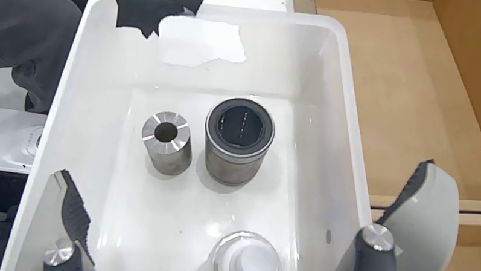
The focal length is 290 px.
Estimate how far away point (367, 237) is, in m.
0.08
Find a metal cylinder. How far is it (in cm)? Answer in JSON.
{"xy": [239, 129], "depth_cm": 24.6}
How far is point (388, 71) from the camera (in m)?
0.33
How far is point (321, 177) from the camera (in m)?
0.23
